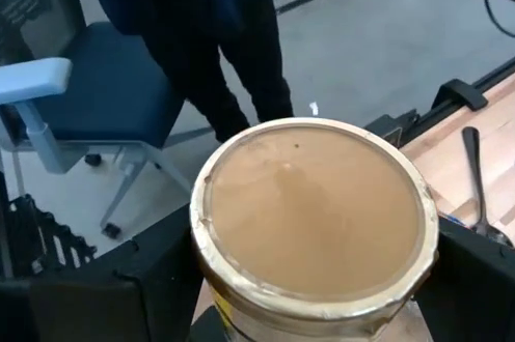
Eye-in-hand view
is the tan lid @ x=310, y=212 over 2.5 cm wide
True or false? true
what depth is the tan lid @ x=310, y=212 at
Use a full sentence. Relative to the camera, the tan lid @ x=310, y=212 sits at a depth of 8.1 cm.
